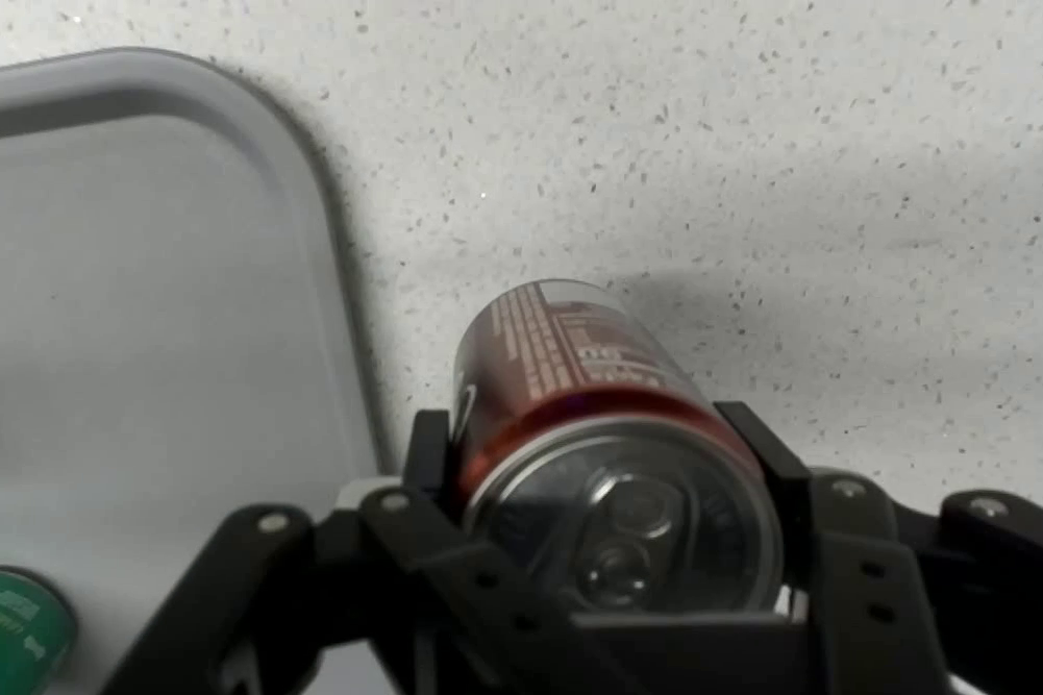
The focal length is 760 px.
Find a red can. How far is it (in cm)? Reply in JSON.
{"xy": [612, 488], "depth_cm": 12.9}
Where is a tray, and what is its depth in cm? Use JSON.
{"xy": [51, 251], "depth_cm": 26.4}
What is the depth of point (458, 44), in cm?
23.9
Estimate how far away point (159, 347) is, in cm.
27.7
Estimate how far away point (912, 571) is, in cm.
9.7
